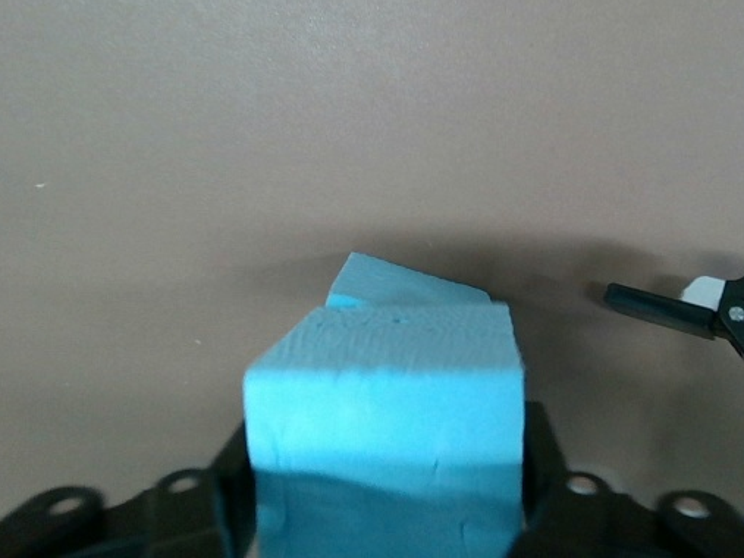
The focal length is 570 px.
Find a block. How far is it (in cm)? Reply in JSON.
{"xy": [383, 411], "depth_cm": 11.7}
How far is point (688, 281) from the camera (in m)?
0.242
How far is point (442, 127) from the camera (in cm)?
22.7
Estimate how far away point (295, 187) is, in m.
0.228
